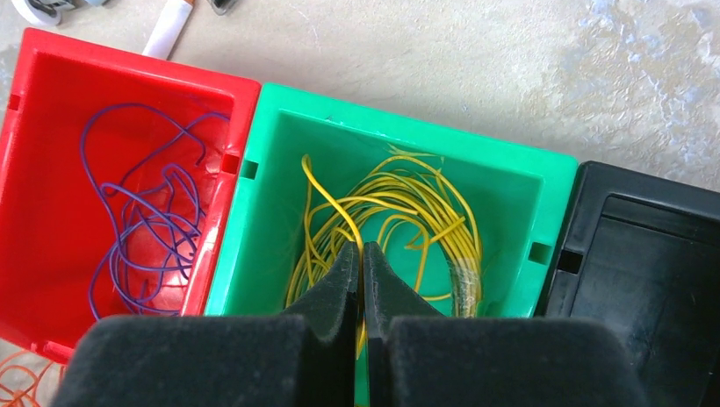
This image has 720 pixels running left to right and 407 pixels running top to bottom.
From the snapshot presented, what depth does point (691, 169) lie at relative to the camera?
189 millimetres

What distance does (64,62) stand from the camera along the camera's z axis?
0.173m

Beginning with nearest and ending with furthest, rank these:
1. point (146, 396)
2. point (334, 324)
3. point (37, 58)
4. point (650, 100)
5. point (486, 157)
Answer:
1. point (146, 396)
2. point (334, 324)
3. point (486, 157)
4. point (37, 58)
5. point (650, 100)

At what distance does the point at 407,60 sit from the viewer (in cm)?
21.8

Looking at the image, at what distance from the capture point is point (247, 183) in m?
0.150

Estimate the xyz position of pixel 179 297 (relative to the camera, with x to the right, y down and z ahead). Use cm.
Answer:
(-11.5, 6.0, 24.3)

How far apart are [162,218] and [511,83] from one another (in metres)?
0.214

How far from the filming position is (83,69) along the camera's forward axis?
174mm

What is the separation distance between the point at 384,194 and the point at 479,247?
52 millimetres

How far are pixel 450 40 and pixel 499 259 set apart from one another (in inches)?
5.16

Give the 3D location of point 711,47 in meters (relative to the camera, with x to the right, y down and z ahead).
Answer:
(0.177, -0.078, 0.189)

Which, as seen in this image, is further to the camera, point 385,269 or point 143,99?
point 143,99

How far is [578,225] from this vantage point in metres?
0.126

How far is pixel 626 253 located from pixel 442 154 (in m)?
0.128

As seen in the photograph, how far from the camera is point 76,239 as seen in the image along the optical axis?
0.215 meters

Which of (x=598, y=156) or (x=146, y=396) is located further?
(x=598, y=156)

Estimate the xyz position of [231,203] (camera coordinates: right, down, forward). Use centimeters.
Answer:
(-5.1, 0.0, 15.2)

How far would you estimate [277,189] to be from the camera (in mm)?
164

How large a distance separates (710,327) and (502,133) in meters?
0.141

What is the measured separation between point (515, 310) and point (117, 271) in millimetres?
228

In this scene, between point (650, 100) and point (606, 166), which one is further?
point (650, 100)

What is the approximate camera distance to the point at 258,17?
23.7 centimetres

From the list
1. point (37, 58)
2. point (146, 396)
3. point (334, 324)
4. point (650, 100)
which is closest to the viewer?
point (146, 396)
